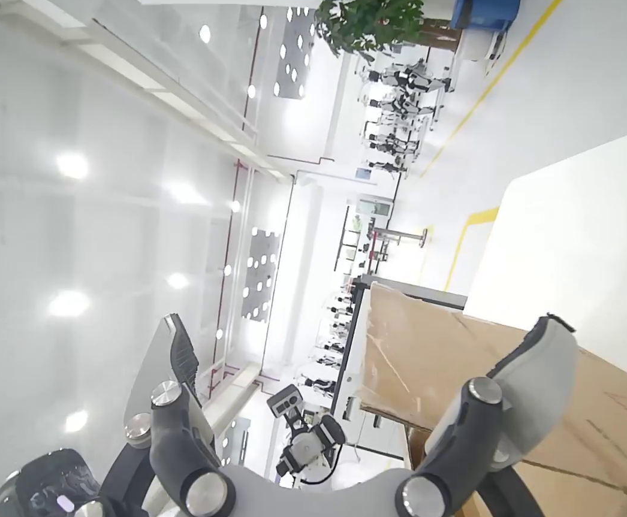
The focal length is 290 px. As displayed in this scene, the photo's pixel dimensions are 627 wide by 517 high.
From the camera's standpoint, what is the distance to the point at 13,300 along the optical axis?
2.62 meters

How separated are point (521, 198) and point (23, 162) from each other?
377.6cm

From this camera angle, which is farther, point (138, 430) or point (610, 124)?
point (610, 124)

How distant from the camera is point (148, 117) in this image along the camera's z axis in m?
3.78

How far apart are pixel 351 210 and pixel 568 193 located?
524.4 cm

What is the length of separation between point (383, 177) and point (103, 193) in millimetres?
4281

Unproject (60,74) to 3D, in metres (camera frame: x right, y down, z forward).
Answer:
(-2.454, -1.795, 2.802)

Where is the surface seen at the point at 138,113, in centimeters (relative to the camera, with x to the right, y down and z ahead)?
(-214.7, -175.6, 364.2)

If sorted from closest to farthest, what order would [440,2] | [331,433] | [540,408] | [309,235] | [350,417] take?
[540,408] → [331,433] → [350,417] → [440,2] → [309,235]

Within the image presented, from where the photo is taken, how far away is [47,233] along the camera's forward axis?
2.87m

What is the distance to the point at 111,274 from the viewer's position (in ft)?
11.50

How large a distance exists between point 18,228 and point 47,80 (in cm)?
142.7

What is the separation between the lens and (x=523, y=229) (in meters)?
0.59

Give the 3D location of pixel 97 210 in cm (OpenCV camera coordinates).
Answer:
(-244.3, -52.5, 331.0)

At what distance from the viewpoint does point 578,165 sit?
45.2 cm

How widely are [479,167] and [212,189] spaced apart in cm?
397.3

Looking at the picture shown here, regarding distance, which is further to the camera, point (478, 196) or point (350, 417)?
point (478, 196)

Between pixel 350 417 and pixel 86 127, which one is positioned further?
pixel 86 127

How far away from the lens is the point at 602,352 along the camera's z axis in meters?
0.32

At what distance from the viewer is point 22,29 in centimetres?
241.2

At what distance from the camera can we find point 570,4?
1.66 meters

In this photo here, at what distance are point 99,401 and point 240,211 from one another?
3645mm

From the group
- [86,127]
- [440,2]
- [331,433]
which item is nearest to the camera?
[331,433]
